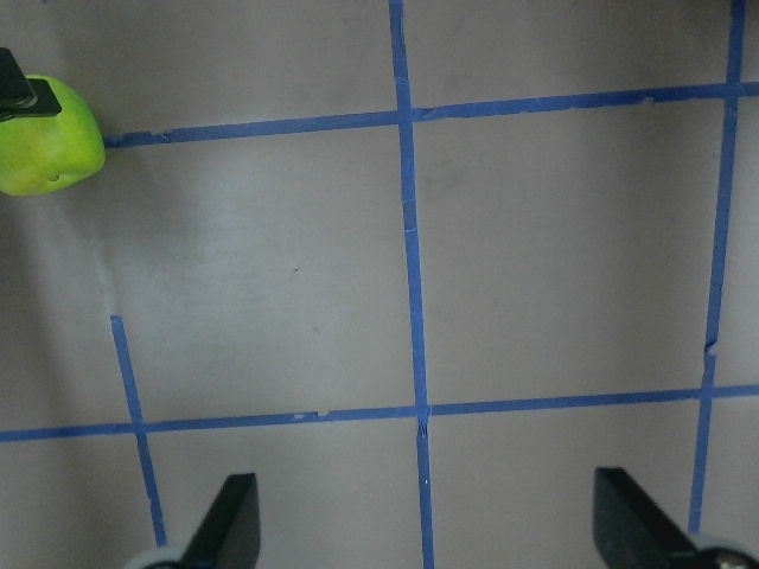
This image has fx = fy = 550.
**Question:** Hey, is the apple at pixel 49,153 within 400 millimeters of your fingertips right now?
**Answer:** yes

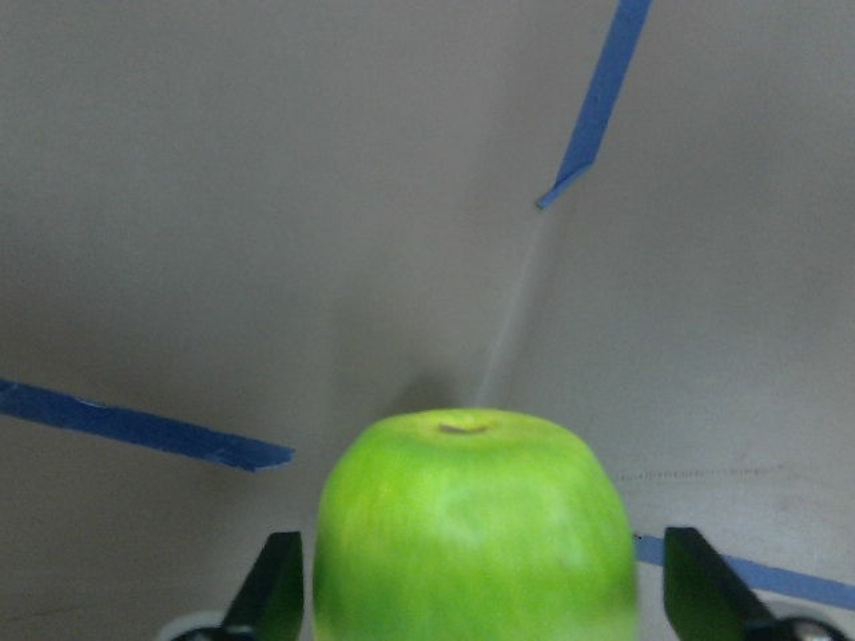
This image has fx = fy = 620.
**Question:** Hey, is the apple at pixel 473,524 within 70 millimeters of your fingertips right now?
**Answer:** yes

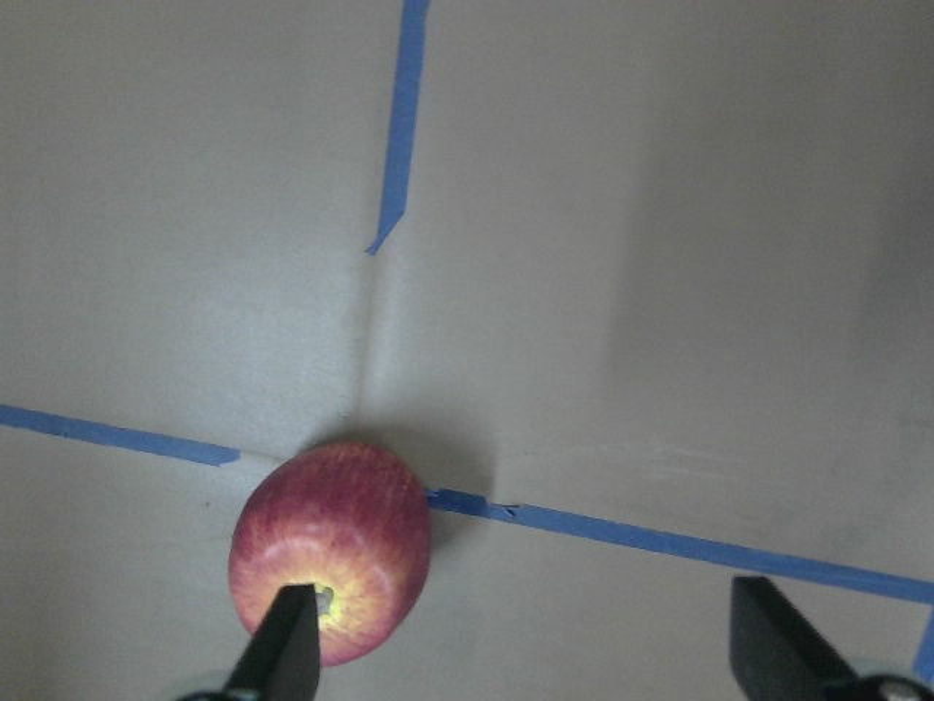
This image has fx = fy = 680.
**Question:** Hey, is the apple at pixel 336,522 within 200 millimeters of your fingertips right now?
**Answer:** yes

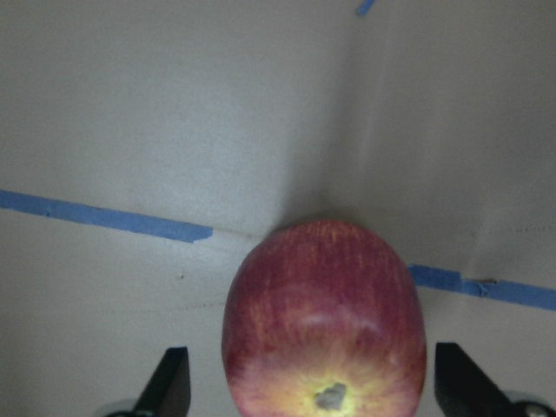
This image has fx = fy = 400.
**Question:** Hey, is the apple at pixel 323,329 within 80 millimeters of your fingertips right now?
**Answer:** yes

